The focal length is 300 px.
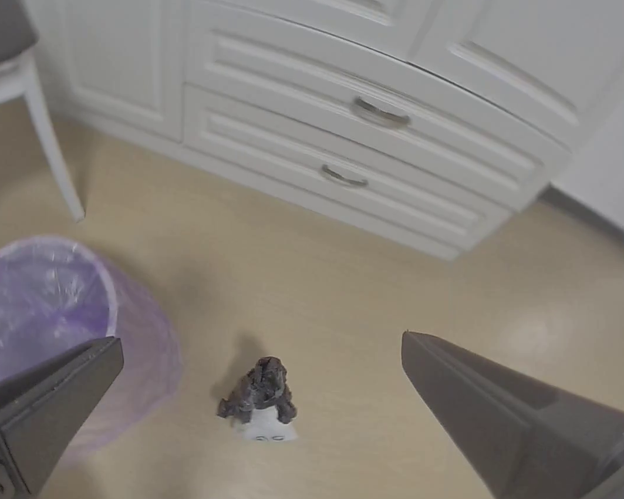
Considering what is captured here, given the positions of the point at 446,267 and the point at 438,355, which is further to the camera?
the point at 446,267

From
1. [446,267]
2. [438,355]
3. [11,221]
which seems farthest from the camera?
[446,267]

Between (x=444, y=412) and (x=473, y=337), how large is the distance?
81.0 cm

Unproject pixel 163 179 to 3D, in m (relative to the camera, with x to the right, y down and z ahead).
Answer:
(-0.380, -0.173, 0.707)

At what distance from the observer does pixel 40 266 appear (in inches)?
12.85

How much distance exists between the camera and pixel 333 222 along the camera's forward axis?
0.812 m

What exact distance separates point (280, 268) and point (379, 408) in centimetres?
36.3

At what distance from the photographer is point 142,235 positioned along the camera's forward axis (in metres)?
0.618

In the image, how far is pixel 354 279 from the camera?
74.4 cm

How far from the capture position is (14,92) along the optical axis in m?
0.271

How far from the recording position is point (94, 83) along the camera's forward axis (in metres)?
0.557

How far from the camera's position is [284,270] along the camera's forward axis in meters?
0.697

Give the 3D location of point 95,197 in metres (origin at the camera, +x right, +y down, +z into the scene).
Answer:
(-0.522, -0.109, 0.614)

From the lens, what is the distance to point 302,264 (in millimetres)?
719

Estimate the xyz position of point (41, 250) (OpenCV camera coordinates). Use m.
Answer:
(-0.362, 0.018, 0.316)

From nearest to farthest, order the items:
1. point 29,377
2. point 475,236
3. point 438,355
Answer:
point 29,377, point 438,355, point 475,236

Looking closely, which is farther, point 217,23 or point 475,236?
point 475,236

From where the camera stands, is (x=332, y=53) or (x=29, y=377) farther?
(x=332, y=53)

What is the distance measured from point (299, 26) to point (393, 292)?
2.021 feet

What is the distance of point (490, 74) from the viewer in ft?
1.392

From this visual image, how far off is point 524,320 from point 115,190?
1202mm

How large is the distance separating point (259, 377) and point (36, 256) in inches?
14.17

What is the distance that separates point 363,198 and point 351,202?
0.033 m
